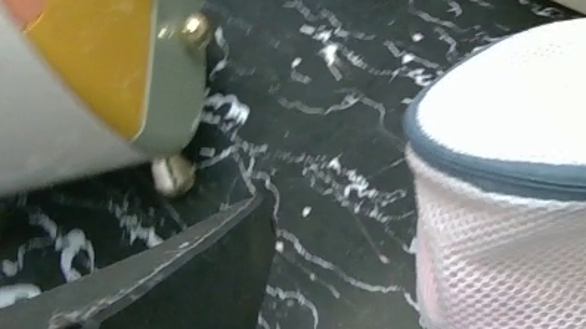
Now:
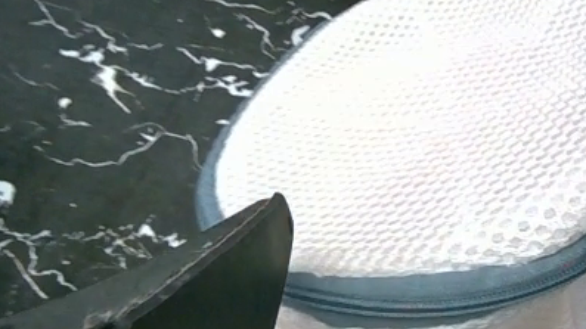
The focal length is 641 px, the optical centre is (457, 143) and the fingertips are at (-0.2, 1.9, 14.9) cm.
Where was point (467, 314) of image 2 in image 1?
[572, 193]
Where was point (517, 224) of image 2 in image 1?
out of view
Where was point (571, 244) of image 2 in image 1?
out of view
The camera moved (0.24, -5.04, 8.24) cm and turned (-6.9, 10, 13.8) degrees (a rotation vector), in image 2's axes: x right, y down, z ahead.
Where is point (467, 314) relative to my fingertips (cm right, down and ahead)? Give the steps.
Same point in image 1: (572, 193)
Lens distortion: small
Corrected for the turn = (572, 193) rotated by (6.9, -10, -13.8) degrees = (459, 101)
Disparity in y = 101 - 314 = -213 px
Pixels from centre = 101 - 143 = -42 px
Depth = (focal length · move down - pixels from centre · move ahead) / disparity = (641 · (-5.04) - (-42) · 8.24) / (-213) = (-3230.64 - (-346.08)) / (-213) = -2884.56 / (-213) = 13.5 cm
Right of the camera = (x - centre x) · depth / focal length = (467 - 457) · 13.5 / 641 = 0.2 cm
Down from the camera = (y - centre y) · depth / focal length = (314 - 143) · 13.5 / 641 = 3.6 cm
From the fingertips = (right, down, depth) - fingertips = (0.2, 3.6, 13.5) - (-0.2, 1.9, 14.9) = (0.4, 1.7, -1.4) cm
Would the fingertips close on that exact spot? yes
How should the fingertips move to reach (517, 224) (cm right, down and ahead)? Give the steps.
Same point in image 1: out of view, so can't triangulate
Depth ≈ 14.5 cm
Right of the camera = (x - centre x) · depth / focal length = (517 - 457) · 14.5 / 641 = 1.4 cm
Down from the camera = (y - centre y) · depth / focal length = (224 - 143) · 14.5 / 641 = 1.8 cm
From the fingertips = (right, down, depth) - fingertips = (1.4, 1.8, 14.5) - (-0.2, 1.9, 14.9) = (1.6, -0.1, -0.4) cm
Would the fingertips close on that exact spot? yes
